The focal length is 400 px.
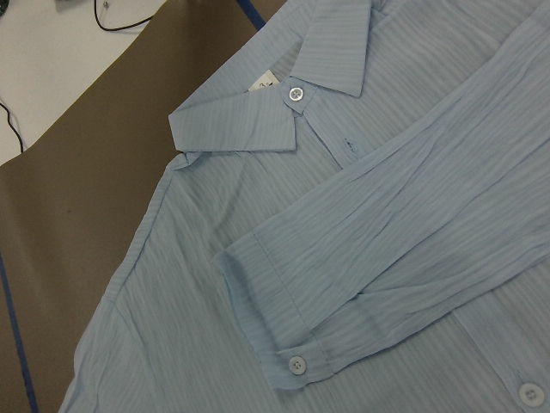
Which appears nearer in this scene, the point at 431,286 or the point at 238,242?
the point at 431,286

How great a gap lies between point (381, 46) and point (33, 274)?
418 mm

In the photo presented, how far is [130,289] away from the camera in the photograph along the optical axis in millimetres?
369

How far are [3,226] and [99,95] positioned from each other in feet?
0.648

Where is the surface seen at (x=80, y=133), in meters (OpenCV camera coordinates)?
(-0.219, -0.080, 0.445)

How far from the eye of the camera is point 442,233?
0.856ft

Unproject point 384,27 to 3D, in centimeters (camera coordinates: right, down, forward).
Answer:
(8.4, -13.8, 30.9)

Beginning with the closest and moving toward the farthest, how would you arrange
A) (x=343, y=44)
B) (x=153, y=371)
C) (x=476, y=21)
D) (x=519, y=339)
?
(x=519, y=339), (x=476, y=21), (x=343, y=44), (x=153, y=371)

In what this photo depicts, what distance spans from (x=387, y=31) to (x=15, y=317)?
0.469 m

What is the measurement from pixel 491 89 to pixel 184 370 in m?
0.312

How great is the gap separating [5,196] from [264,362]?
0.394 m

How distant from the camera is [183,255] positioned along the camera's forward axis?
35.0 centimetres

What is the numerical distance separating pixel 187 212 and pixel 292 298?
5.00 inches

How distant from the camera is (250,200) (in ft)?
1.088

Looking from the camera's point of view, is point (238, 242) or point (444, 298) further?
point (238, 242)

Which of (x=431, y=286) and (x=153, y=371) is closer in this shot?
(x=431, y=286)

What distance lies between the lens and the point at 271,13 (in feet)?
1.183

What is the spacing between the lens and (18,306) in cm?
43.4

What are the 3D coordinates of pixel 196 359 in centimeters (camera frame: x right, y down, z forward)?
(-6.5, 12.6, 32.4)

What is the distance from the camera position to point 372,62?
1.013 feet

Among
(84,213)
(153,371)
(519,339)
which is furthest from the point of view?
(84,213)

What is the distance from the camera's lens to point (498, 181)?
252 mm

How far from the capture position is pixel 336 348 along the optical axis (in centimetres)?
27.6
